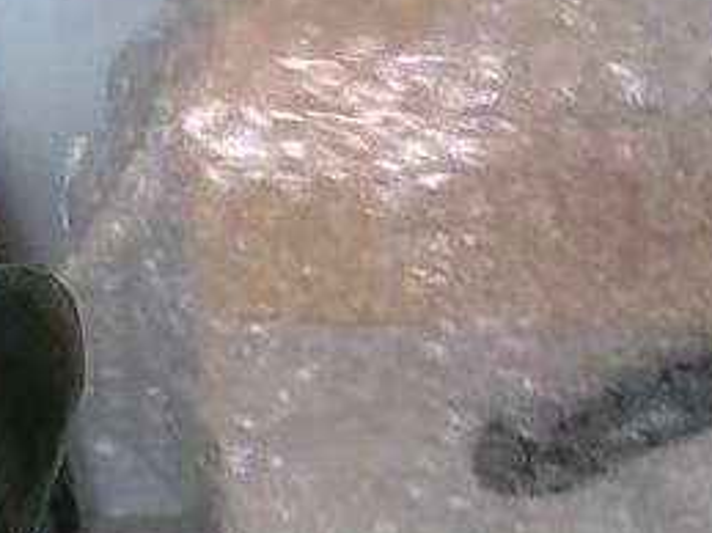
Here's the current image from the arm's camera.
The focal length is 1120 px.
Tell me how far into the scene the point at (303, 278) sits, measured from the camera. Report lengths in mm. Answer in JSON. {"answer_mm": 204}
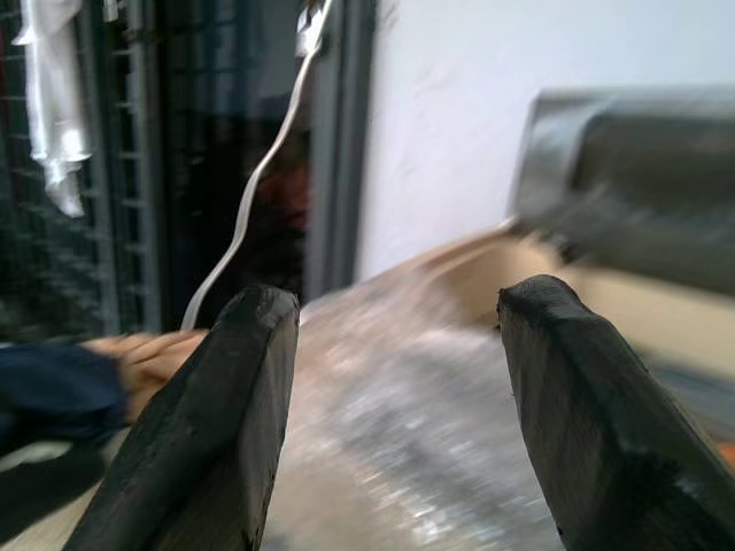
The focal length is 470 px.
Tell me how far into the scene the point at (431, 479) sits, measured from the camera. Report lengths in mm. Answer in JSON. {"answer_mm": 175}
